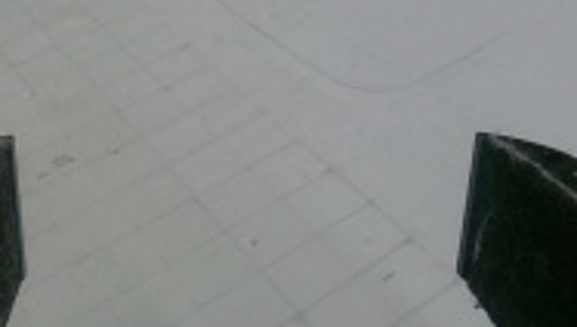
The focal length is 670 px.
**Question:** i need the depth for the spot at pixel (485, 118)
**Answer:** 10.7 inches

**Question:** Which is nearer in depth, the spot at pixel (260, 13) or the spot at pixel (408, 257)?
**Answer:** the spot at pixel (408, 257)

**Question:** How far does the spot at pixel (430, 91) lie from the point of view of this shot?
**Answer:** 11.1 inches

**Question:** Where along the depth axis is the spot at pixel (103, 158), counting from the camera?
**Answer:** 9.9 inches

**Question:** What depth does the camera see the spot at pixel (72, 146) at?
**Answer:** 10.1 inches

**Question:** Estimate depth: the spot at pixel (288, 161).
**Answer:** 10.0 inches

